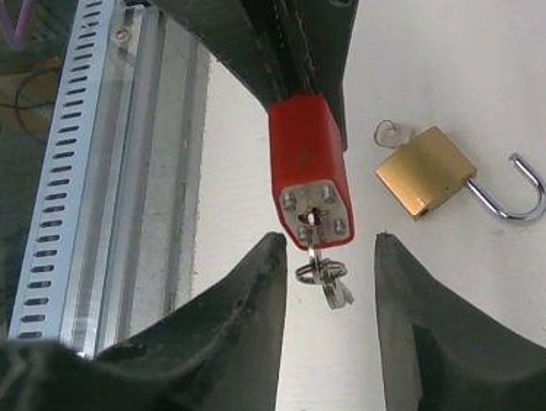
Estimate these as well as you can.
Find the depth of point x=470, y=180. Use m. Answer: It's about 0.328m away.
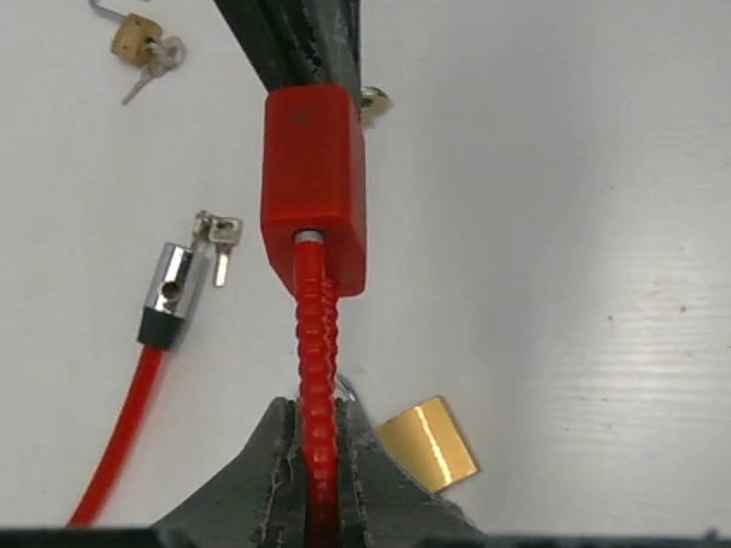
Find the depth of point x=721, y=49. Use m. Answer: It's about 0.317m away.
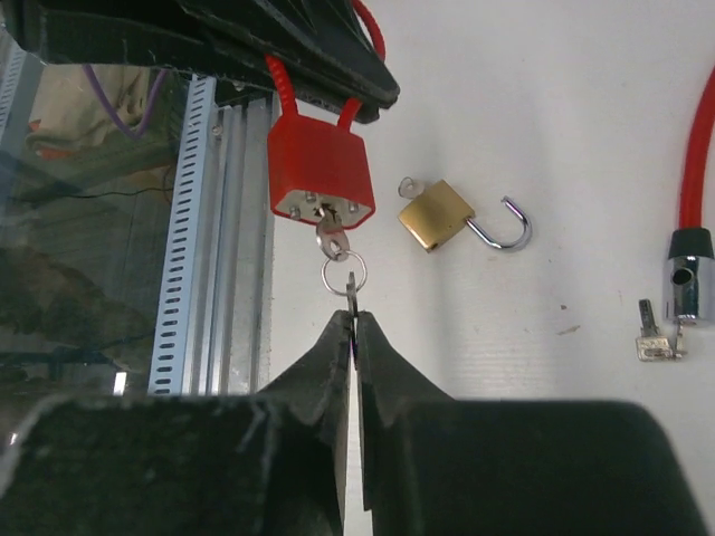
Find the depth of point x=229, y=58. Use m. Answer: It's about 0.158m away.
